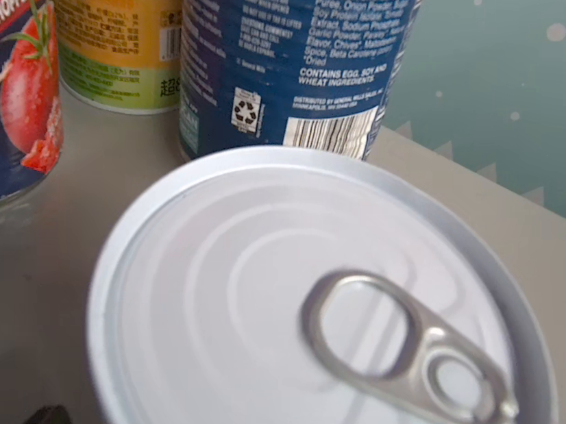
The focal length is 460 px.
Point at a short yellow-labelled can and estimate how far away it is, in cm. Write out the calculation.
Location: (310, 381)
Opposite edges: (91, 373), (553, 373)
Apparent size = 553 - 91 = 462 px
True size ≈ 6.7 cm
Depth = focal length × true size / apparent size = 460 × 6.7 / 462 = 6.7 cm
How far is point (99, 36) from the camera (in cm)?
19.2
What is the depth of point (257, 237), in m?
0.08
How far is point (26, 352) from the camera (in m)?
0.12
